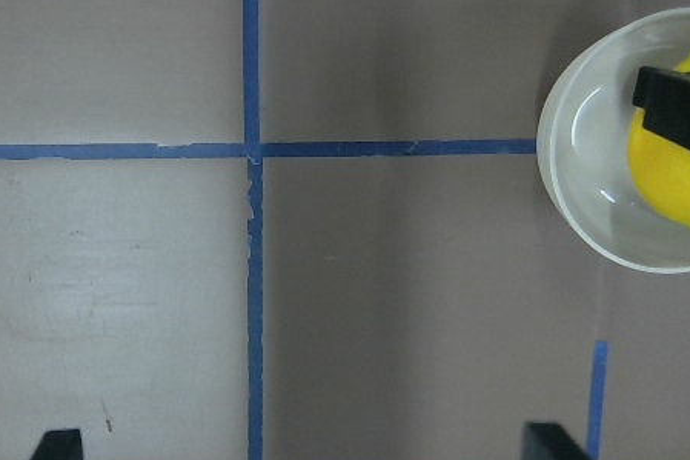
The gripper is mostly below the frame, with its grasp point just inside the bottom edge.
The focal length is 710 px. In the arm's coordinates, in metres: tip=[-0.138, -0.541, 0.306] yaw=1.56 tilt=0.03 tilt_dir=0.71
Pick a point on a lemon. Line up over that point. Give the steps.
Lemon: pixel (684, 185)
Going straight down, the gripper lands at: (255, 206)
Error right in the image ≈ 0.247 m
Error up in the image ≈ 0.017 m
Image right, in the arm's axes = (cos(yaw), sin(yaw)) = (cos(1.56), sin(1.56)) = (0.011, 1.000)
Image up, in the arm's axes = (-sin(yaw), cos(yaw)) = (-1.000, 0.011)
Move = error right · image right + error up · image up = 0.247 · (0.011, 1.000) + 0.017 · (-1.000, 0.011) = (-0.014, 0.247) m
New position = tip + move = (-0.138, -0.541) + (-0.014, 0.247) = (-0.152, -0.294) m
Distance to move = √((-0.014)² + 0.247²) = 0.247 m
Already lined up (within 0.02 m)? 0.247 ≥ 0.02, so no
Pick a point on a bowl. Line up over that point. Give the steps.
Bowl: pixel (581, 139)
Going straight down, the gripper lands at: (255, 206)
Error right in the image ≈ 0.212 m
Error up in the image ≈ 0.041 m
Image right, in the arm's axes = (cos(yaw), sin(yaw)) = (cos(1.56), sin(1.56)) = (0.011, 1.000)
Image up, in the arm's axes = (-sin(yaw), cos(yaw)) = (-1.000, 0.011)
Move = error right · image right + error up · image up = 0.212 · (0.011, 1.000) + 0.041 · (-1.000, 0.011) = (-0.039, 0.212) m
New position = tip + move = (-0.138, -0.541) + (-0.039, 0.212) = (-0.177, -0.329) m
Distance to move = √((-0.039)² + 0.212²) = 0.216 m
Already lined up (within 0.02 m)? 0.216 ≥ 0.02, so no
